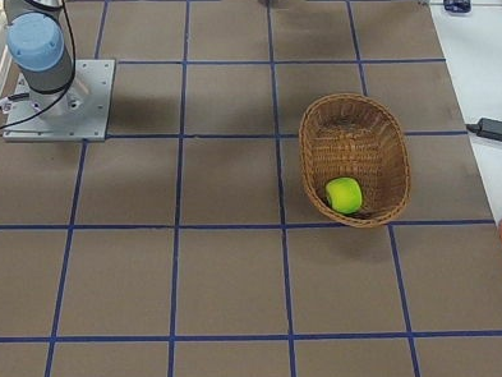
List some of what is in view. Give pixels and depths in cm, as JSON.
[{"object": "green apple", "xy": [344, 194], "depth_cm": 99.8}, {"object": "small blue device", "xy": [450, 4], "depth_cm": 149.9}]
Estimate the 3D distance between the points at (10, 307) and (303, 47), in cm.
97.2
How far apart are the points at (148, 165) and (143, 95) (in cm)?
21.5
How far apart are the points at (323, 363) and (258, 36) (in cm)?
86.9
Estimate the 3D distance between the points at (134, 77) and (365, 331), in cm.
84.3
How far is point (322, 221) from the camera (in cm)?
106.4
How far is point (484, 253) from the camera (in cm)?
102.6
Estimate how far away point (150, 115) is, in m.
1.218
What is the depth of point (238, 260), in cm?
102.7
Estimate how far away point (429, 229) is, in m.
1.051
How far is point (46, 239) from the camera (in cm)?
105.0
